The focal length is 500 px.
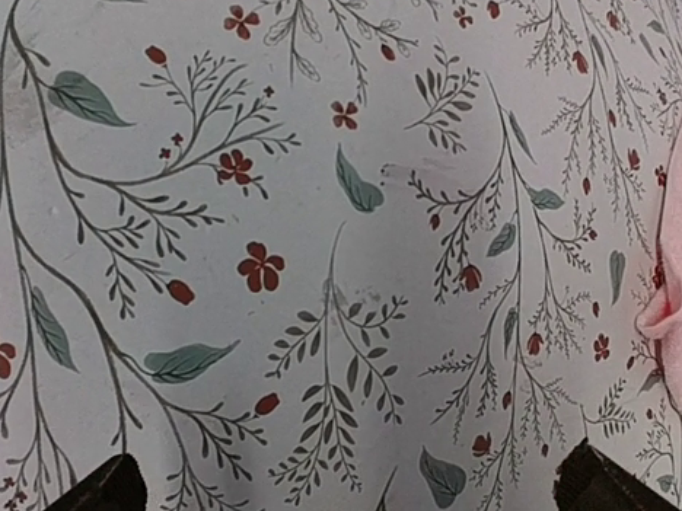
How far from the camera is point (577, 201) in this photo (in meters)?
0.249

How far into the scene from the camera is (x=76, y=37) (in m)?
0.143

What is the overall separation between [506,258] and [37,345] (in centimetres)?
19.4

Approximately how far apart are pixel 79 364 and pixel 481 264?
165mm

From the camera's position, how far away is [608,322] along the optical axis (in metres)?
0.256

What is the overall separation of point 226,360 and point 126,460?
7.2 centimetres

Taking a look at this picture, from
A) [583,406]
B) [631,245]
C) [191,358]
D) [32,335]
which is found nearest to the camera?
[32,335]

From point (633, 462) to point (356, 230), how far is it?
0.818ft

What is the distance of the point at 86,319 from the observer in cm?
14.3

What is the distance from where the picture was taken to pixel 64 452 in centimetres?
13.6

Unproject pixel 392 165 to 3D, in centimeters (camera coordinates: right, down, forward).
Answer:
(2.1, -3.6, 19.7)

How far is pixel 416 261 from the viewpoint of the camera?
0.198m

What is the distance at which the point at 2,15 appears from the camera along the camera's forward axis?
0.131m

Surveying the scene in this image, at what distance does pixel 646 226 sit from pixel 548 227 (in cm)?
10.6

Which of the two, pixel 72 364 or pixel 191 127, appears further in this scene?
pixel 191 127

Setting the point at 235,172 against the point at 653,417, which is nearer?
the point at 235,172

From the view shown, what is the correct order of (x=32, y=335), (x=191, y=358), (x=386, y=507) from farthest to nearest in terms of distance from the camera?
(x=386, y=507) > (x=191, y=358) > (x=32, y=335)

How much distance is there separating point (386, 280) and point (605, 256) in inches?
5.92

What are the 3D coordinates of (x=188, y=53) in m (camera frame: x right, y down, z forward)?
(-0.055, -0.072, 0.162)

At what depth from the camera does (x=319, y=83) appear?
0.184m

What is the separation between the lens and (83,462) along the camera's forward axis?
138 mm

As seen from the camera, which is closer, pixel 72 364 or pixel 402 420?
pixel 72 364

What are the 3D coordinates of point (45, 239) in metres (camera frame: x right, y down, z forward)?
(-0.093, -0.004, 0.138)
